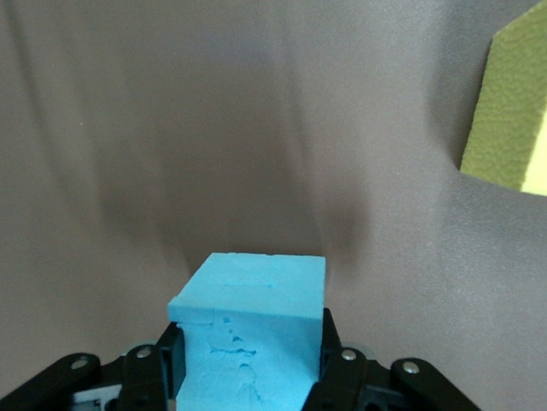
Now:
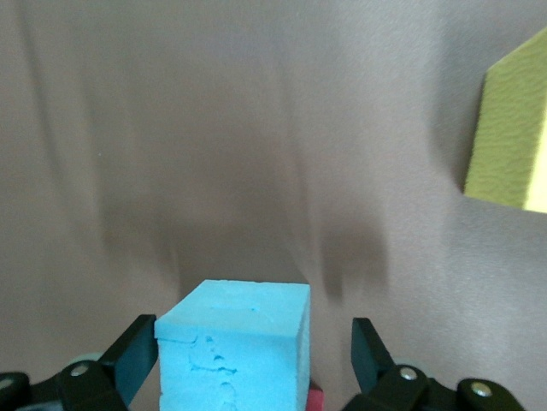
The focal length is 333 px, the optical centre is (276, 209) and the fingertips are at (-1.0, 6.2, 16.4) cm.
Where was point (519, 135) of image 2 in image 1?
[522, 110]
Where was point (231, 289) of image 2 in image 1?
[242, 263]
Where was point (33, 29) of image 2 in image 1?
out of view
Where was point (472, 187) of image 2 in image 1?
[468, 163]
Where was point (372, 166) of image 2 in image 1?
[365, 139]
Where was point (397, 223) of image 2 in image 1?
[389, 200]
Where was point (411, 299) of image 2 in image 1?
[400, 276]
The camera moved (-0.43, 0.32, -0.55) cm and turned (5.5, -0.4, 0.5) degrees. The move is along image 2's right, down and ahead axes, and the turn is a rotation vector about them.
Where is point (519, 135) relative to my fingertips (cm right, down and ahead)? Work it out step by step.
In image 1: (522, 110)
Lens distortion: small
With the camera's turn undone = (522, 110) rotated by (-5.5, 0.4, -0.5) degrees = (519, 141)
Shift in y = 141 - 135 = 6 px, too small to triangulate
Depth ≈ 11.4 cm
Right of the camera ≈ 8.5 cm
Down from the camera ≈ -2.6 cm
From the fingertips = (right, down, depth) - fingertips = (8.5, -2.6, 11.4) - (-1.0, 6.2, 16.4) = (9.5, -8.8, -5.0) cm
If I closed now, would that point be between the fingertips? no
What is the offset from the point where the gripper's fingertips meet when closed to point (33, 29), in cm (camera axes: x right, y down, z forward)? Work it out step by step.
In image 1: out of view, so can't triangulate
Depth ≈ 20.2 cm
Right of the camera ≈ -14.9 cm
Down from the camera ≈ -11.0 cm
From the fingertips = (right, down, depth) - fingertips = (-14.9, -11.0, 20.2) - (-1.0, 6.2, 16.4) = (-13.9, -17.2, 3.8) cm
If I closed now, would that point be between the fingertips? no
